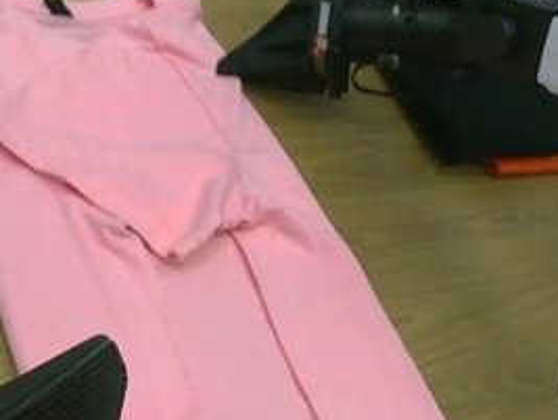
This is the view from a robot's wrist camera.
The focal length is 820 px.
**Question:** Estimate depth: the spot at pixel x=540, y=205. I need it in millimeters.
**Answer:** 770

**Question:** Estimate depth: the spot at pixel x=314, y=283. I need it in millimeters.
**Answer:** 567

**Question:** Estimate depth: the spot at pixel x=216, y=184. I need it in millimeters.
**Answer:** 587

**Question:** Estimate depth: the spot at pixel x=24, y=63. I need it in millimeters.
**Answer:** 576

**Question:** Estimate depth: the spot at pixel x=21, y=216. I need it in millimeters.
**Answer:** 500

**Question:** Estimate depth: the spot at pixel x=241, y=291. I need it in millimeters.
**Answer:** 535

